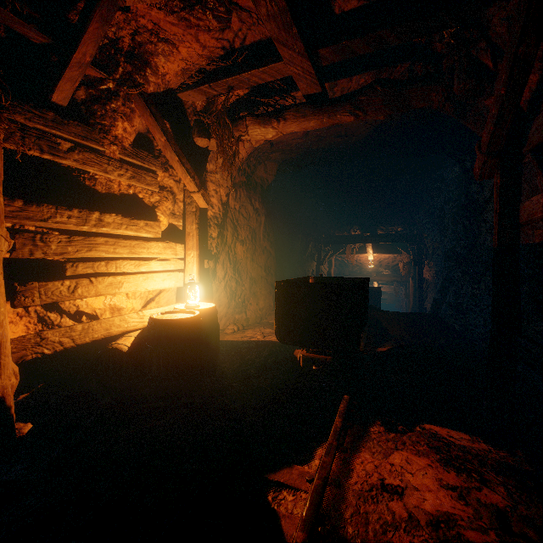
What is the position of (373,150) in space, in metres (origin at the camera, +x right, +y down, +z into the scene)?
(2.58, -3.05, 6.84)

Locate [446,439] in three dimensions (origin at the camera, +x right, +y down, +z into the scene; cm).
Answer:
(168, 161, 261)

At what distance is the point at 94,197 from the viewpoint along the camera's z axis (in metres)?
3.41

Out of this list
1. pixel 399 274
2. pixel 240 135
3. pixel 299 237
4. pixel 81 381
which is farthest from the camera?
pixel 399 274

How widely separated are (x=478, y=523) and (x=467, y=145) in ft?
20.1

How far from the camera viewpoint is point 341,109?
357 centimetres

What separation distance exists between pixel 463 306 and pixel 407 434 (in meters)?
4.31

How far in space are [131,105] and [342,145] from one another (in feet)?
15.5

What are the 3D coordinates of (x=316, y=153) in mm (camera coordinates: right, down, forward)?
(1183, -3084, 7074)

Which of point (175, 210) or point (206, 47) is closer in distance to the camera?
point (206, 47)

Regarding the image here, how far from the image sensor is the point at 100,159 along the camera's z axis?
331 cm

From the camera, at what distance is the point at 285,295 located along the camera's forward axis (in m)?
3.34

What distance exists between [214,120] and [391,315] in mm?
5767

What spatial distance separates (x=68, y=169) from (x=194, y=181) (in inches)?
63.5

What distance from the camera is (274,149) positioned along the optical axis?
676 centimetres

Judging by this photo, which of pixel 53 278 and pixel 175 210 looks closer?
pixel 53 278

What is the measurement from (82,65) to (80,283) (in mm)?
2287

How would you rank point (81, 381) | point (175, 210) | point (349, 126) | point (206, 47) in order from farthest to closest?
point (349, 126) > point (175, 210) > point (81, 381) > point (206, 47)

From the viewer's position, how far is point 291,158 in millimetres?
7461

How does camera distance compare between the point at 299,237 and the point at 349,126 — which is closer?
the point at 349,126

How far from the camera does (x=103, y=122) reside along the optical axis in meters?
3.28

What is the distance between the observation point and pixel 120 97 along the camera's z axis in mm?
3271

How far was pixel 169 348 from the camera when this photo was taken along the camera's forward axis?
3145 millimetres
